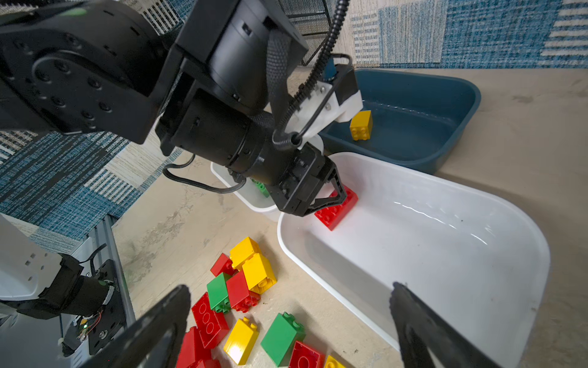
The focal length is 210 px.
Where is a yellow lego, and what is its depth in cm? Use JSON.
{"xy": [243, 335], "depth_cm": 27.9}
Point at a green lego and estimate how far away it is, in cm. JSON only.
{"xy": [286, 331], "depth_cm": 24.5}
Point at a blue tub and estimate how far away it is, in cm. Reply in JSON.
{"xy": [423, 108], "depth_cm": 35.6}
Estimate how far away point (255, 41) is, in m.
0.123
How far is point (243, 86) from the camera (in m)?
0.138
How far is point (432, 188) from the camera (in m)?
0.239
